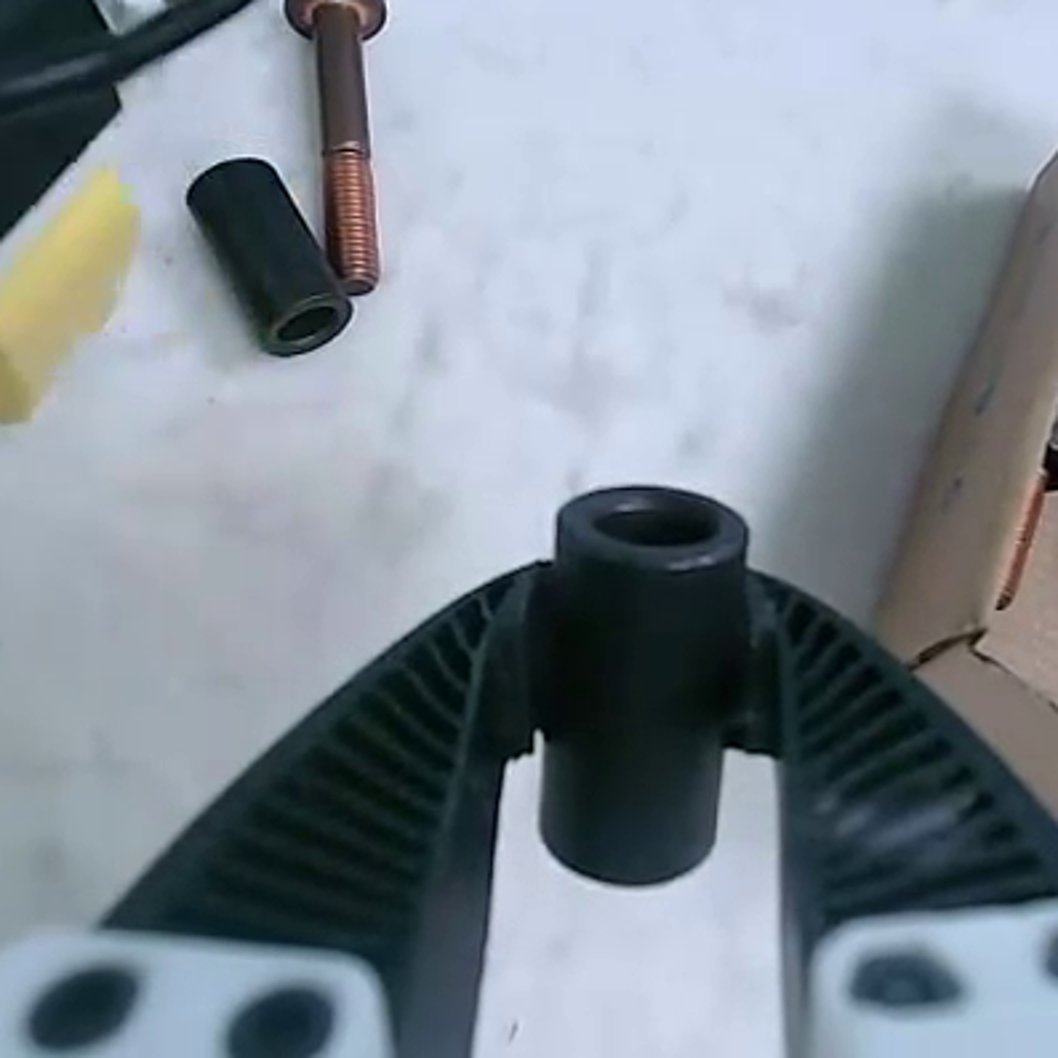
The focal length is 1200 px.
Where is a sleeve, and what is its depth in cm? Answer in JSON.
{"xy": [635, 760], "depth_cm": 12.3}
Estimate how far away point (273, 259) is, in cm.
21.8
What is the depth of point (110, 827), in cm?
18.2
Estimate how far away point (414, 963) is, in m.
0.080
